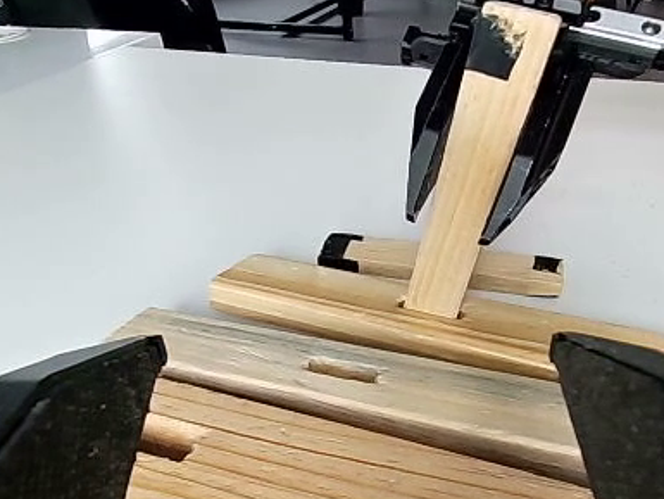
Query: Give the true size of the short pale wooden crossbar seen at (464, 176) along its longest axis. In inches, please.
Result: 5
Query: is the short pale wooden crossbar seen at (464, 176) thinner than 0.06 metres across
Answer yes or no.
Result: yes
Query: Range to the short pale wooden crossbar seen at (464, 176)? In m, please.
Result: 0.20
